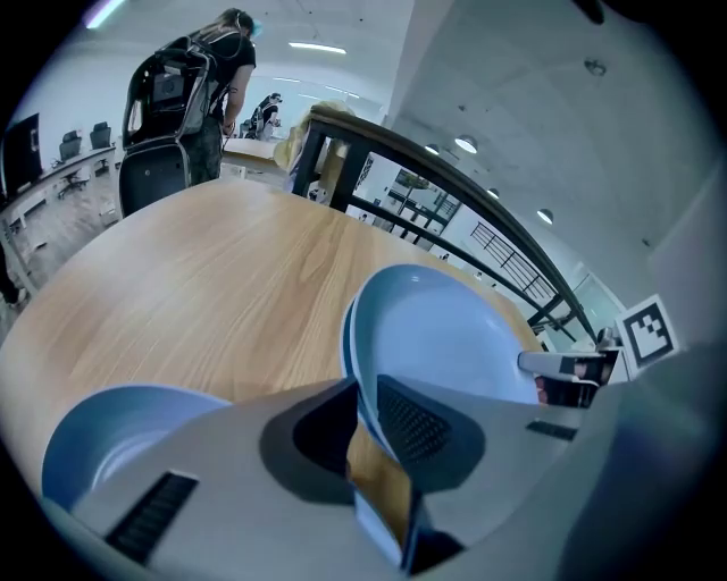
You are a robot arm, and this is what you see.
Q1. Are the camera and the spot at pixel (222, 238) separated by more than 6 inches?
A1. yep

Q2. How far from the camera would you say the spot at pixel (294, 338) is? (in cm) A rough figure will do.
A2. 16 centimeters

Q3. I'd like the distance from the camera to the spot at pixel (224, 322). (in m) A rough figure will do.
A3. 0.14 meters

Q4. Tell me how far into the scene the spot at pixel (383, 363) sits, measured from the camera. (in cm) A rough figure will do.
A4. 15 centimeters

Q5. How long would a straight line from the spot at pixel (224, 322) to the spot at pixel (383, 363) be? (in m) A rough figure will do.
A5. 0.16 meters

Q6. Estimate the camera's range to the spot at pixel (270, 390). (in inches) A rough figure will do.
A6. 5 inches

